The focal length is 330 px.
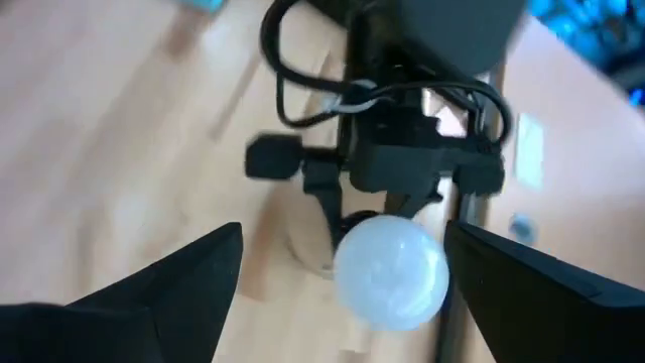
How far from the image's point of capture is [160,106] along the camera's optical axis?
17.23 inches

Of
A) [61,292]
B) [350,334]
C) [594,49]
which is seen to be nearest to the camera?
[61,292]

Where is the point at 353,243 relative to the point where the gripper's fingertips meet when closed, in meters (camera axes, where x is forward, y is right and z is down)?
(0.054, 0.006, 0.012)

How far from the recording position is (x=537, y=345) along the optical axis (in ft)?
0.223

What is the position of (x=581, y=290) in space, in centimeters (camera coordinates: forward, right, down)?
(6.0, 4.9, 2.0)

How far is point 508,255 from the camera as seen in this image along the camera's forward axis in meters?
0.077

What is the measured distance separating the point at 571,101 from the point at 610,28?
3.329 metres

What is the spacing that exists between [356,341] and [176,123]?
0.399 m

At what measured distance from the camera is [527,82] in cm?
85.2

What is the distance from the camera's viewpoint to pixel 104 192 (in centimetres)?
38.5

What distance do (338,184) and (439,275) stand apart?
10.8cm

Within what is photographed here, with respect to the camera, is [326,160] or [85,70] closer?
[326,160]

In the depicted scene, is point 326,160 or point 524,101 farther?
point 524,101

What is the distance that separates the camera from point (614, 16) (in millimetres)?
3272

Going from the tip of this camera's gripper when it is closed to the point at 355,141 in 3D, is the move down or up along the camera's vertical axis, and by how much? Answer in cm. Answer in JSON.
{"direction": "up", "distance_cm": 4.1}

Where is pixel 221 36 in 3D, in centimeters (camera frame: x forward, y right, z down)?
(50.3, -15.3, -22.3)

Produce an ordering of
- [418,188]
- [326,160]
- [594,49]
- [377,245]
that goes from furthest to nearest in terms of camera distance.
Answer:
1. [594,49]
2. [326,160]
3. [418,188]
4. [377,245]

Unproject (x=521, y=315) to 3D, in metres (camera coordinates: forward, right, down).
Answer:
(0.072, 0.045, 0.030)

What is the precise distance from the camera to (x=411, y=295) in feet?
0.495

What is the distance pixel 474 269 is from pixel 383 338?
462mm

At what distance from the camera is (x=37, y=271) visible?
1.117ft

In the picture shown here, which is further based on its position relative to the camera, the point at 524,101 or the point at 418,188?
the point at 524,101

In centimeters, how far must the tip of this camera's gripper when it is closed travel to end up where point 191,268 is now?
5.3

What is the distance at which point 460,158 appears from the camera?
189mm

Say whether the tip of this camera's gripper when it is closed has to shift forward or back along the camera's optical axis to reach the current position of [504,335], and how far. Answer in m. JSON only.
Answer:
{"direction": "back", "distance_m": 0.031}

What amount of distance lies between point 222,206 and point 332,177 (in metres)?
0.246

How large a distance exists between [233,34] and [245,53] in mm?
36
